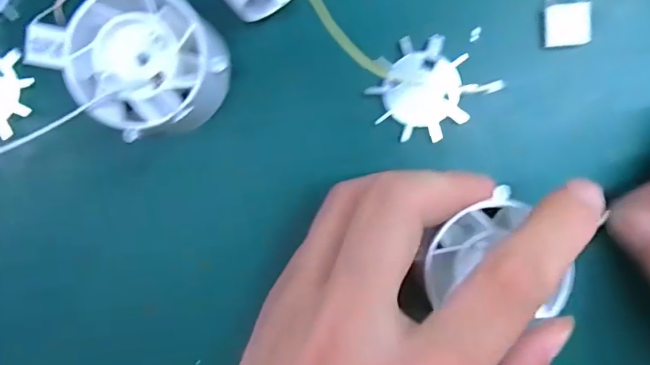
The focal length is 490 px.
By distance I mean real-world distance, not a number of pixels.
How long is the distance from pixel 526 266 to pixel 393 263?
0.037 metres

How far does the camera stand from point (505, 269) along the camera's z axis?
5.46 inches

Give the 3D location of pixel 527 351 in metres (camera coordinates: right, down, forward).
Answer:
(0.067, 0.056, 0.163)

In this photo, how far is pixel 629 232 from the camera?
0.602 ft

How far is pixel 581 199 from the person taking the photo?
153 mm

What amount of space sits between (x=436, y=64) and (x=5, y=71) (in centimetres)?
17.5

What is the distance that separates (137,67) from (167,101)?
0.017 m

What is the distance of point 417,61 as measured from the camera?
196 millimetres

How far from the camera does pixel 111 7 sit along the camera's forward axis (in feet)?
0.552

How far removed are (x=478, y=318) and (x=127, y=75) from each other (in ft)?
0.460

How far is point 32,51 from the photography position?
0.197m

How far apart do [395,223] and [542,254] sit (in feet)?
0.138

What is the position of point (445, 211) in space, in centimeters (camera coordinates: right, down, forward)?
(4.0, 1.0, 16.1)

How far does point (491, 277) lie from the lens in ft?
0.456

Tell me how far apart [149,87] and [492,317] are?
0.445ft

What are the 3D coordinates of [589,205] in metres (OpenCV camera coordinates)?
(0.082, 0.007, 0.153)

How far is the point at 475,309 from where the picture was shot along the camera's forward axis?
13.9 cm

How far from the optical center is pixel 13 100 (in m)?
0.201
